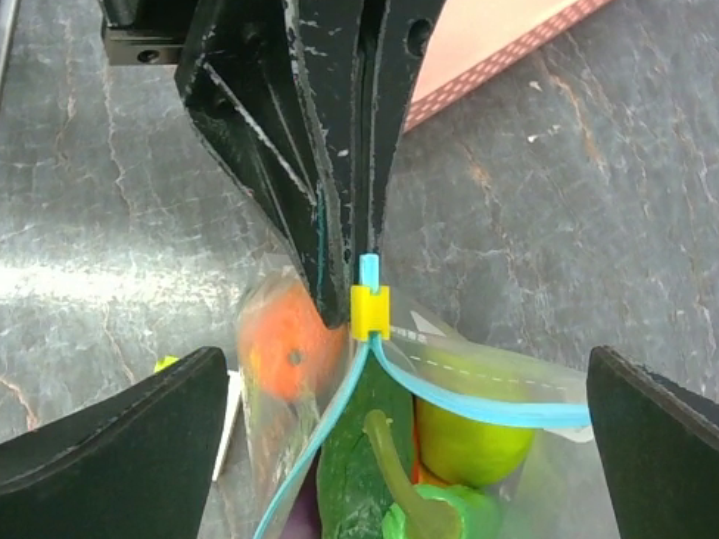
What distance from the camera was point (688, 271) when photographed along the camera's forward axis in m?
0.48

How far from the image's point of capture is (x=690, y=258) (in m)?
0.49

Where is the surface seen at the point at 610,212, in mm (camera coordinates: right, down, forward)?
(199, -45, 488)

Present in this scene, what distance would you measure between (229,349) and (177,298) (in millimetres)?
48

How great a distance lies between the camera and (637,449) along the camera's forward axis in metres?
0.11

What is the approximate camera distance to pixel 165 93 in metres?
0.46

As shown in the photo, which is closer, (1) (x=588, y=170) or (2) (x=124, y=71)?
(2) (x=124, y=71)

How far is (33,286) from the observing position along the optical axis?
16.50 inches

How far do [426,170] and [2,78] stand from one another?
29.5 centimetres

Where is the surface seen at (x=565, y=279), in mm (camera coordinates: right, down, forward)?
(155, 7, 469)

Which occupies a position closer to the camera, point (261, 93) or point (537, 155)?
point (261, 93)

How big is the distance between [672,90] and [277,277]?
37.0cm

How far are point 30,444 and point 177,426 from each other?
2.9 centimetres

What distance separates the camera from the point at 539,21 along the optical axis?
424 mm

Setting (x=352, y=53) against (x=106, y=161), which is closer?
(x=352, y=53)

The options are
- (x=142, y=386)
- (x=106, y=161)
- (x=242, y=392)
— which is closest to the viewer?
(x=142, y=386)

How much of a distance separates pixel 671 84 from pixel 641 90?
0.099 feet

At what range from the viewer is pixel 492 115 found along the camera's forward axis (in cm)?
49.5

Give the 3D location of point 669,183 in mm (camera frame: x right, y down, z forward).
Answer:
(254, -71, 502)

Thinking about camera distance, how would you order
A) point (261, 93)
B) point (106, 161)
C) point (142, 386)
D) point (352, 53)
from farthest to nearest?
point (106, 161), point (261, 93), point (352, 53), point (142, 386)

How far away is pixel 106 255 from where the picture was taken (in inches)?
16.92

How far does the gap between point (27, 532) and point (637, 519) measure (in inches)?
3.85

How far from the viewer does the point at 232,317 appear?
0.43m
